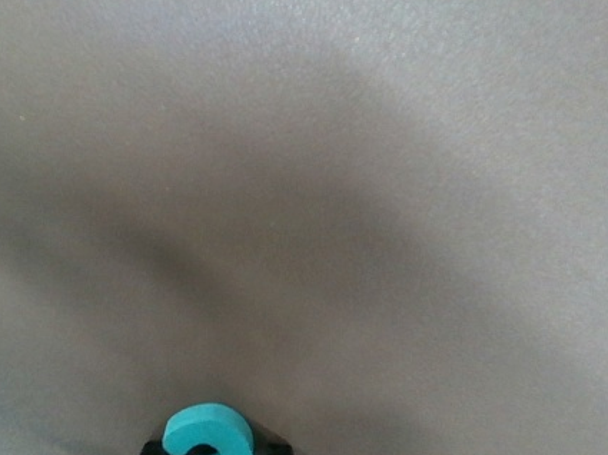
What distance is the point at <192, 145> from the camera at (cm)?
Depth: 12.6 cm.

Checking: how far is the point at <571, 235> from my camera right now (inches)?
I'd estimate 5.4 in.

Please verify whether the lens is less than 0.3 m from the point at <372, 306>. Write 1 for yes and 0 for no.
1

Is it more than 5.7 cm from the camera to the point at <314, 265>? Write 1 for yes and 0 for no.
1

